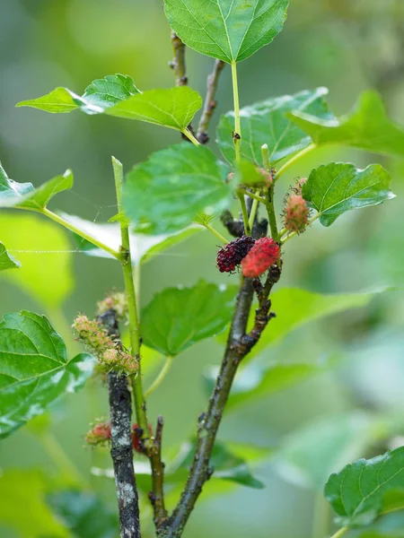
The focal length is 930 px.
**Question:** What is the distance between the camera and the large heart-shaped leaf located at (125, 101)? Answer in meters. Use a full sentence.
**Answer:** Measured from the camera, the large heart-shaped leaf located at (125, 101) is 0.374 meters away.

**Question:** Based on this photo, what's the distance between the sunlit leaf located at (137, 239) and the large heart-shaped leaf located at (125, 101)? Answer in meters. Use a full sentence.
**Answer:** The direct distance between the sunlit leaf located at (137, 239) and the large heart-shaped leaf located at (125, 101) works out to 0.182 meters.

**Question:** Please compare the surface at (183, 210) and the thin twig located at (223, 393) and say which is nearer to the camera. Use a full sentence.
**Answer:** Of the surface at (183, 210) and the thin twig located at (223, 393), the shallower in depth is the surface at (183, 210).

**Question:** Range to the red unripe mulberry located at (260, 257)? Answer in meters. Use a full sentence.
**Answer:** The z-distance from the camera to the red unripe mulberry located at (260, 257) is 0.387 meters.

